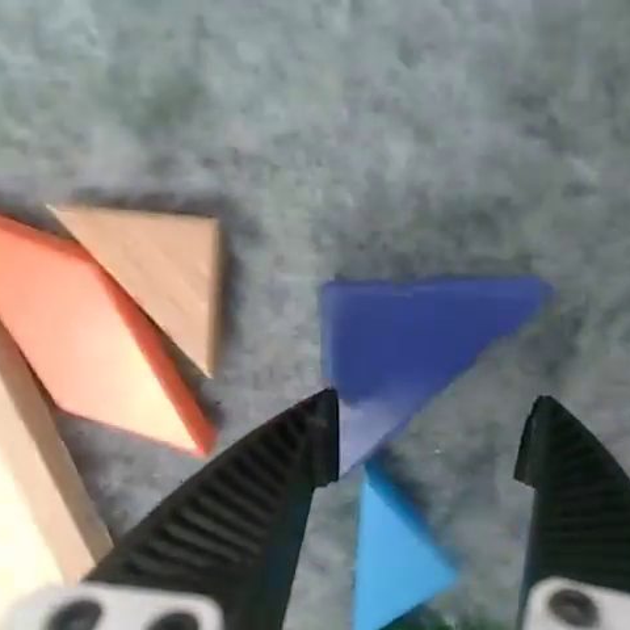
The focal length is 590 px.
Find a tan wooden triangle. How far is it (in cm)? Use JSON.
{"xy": [156, 269], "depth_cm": 12.5}
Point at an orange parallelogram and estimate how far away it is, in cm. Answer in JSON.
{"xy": [76, 335], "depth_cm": 13.0}
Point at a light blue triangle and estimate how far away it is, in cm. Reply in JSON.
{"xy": [390, 551], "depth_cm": 14.3}
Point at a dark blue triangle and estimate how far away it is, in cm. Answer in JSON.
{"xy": [403, 335], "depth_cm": 12.7}
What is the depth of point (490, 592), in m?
0.152
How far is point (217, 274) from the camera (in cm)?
12.7
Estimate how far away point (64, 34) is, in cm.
12.1
